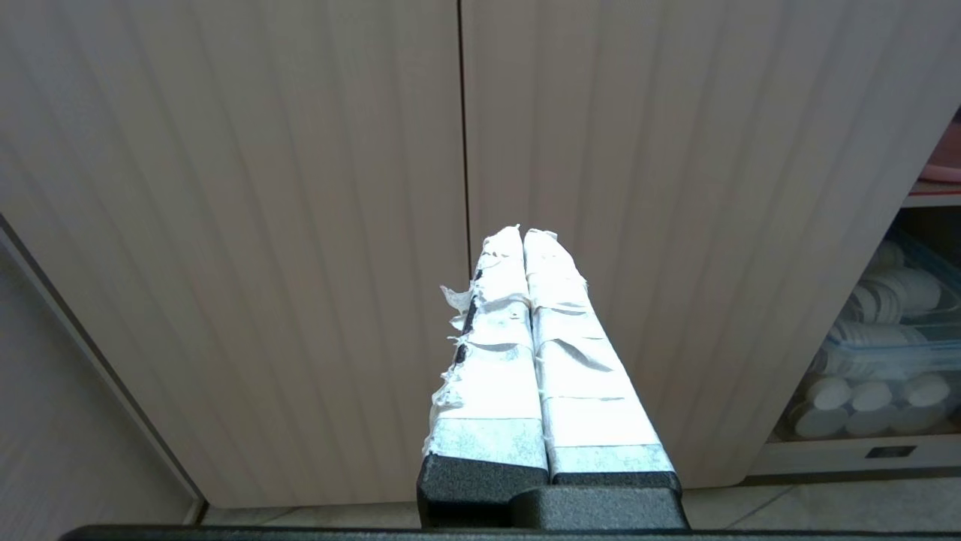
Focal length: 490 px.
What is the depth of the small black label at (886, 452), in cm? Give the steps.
Physical span ≈ 6.9 cm
Endpoints: (868, 453), (912, 451)
Span in pixels = sqrt((912 - 868)^2 + (453 - 451)^2) = 44 px
Distance = focal length * physical span / span in pixels = 490 * 6.9 / 44 = 76.8 cm
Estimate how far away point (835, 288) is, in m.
0.527
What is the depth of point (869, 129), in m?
0.417
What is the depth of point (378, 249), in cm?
46.9
